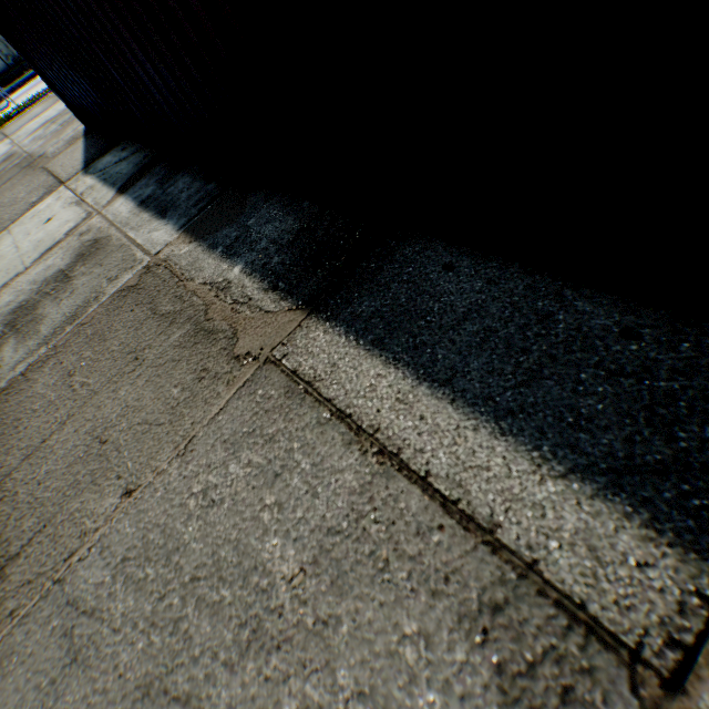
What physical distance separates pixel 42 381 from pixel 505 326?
3336mm

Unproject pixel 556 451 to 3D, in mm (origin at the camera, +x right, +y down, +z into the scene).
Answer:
(747, 358, 1310)

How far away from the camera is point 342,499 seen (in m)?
1.49

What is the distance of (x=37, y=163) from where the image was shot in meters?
7.07

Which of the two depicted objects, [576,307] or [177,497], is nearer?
[576,307]

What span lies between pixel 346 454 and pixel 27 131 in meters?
13.7

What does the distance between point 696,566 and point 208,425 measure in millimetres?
2026

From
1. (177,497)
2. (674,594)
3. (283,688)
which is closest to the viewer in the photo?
(674,594)

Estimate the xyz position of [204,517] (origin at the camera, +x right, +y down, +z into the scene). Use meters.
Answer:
(-0.70, 0.76, 1.66)

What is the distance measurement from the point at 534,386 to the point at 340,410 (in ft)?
2.82

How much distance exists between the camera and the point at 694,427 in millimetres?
1208

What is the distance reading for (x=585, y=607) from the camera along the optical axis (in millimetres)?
1066

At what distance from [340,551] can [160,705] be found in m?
0.86

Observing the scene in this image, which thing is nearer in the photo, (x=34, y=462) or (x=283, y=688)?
(x=283, y=688)

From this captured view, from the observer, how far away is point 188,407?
207 cm

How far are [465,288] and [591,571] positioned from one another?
49.9 inches

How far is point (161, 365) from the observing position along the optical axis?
7.76 ft

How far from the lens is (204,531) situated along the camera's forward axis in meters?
1.62

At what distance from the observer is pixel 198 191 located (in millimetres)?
3660

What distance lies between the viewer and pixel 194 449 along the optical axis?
1.89 meters

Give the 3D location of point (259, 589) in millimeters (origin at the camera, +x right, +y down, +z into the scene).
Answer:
(-376, 934, 1407)

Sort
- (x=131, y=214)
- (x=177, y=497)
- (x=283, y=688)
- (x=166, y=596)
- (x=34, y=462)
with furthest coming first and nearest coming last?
(x=131, y=214), (x=34, y=462), (x=177, y=497), (x=166, y=596), (x=283, y=688)
